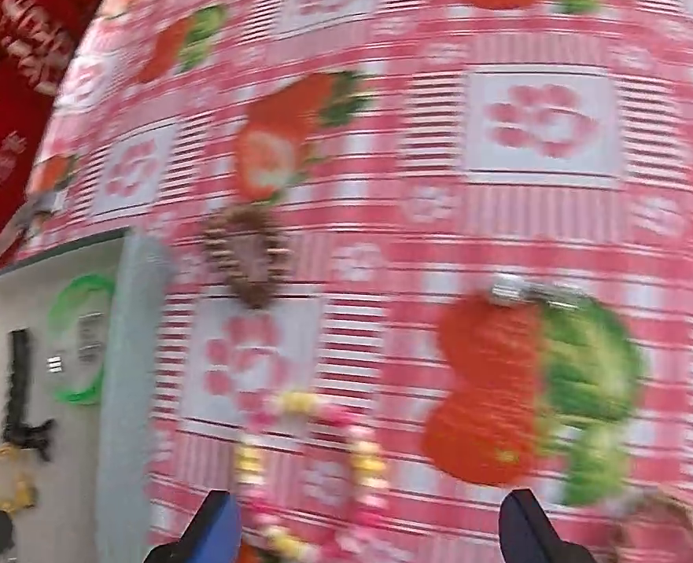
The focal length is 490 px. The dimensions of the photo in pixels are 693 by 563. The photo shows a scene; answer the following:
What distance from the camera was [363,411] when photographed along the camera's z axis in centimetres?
18.9

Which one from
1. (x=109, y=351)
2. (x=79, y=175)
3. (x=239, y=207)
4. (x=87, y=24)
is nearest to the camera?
(x=109, y=351)

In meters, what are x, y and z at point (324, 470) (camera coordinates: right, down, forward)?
(-0.009, 0.077, 0.187)

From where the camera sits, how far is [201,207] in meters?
0.263

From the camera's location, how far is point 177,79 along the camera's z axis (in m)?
0.320

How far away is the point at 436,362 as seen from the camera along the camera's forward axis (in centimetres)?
18.4

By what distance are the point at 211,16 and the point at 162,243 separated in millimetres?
211

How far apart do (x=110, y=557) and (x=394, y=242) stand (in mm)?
196

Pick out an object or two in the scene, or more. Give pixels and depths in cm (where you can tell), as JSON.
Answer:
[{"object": "tray", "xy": [129, 391], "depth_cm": 21.5}, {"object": "strawberry-print tablecloth", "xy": [538, 154], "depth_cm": 19.7}, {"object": "brown bead bracelet", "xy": [246, 256]}]

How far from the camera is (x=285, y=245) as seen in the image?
22.8cm

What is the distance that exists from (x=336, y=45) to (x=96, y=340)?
8.72 inches

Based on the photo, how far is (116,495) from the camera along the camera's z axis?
194 millimetres

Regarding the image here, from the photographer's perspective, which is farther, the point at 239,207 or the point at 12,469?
the point at 12,469

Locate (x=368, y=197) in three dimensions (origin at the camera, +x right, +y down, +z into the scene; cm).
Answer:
(1.0, -3.9, 22.1)

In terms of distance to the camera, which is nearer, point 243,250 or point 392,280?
point 392,280

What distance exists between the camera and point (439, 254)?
0.199m

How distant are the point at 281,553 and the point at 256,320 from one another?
0.106 metres

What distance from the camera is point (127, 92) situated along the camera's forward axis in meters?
0.347
